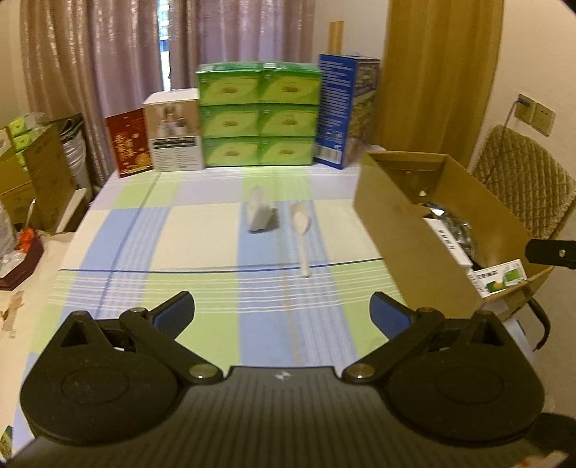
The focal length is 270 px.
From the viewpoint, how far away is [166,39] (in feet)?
3.466

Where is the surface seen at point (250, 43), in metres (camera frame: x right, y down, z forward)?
(-0.174, -0.990, 1.185)

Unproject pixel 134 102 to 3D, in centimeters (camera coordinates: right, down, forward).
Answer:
(-86.2, -73.8, 126.6)

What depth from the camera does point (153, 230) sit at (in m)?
0.463

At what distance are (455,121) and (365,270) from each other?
2.487 ft

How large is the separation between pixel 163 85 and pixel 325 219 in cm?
129.1

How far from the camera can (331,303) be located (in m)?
0.370

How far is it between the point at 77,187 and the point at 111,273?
124.6cm

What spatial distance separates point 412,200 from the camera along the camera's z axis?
55.1cm

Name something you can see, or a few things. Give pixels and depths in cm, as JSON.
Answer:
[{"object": "blue milk carton", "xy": [344, 108], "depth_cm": 55.8}, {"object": "white box", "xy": [175, 131], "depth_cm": 55.3}, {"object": "white plastic spoon", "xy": [301, 230], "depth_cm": 48.3}, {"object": "open cardboard box", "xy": [403, 230], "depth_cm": 35.9}, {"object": "small white upright block", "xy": [258, 213], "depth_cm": 44.4}, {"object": "red box", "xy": [130, 142], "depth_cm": 54.4}]

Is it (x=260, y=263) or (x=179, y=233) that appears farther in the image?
(x=179, y=233)

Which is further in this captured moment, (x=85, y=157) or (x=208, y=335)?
(x=85, y=157)

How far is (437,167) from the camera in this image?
50.0 centimetres

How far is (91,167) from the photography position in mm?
1347

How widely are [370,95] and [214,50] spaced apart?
0.998 meters

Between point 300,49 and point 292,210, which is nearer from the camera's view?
point 292,210

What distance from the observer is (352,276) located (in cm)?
40.9

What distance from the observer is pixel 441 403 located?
0.042m
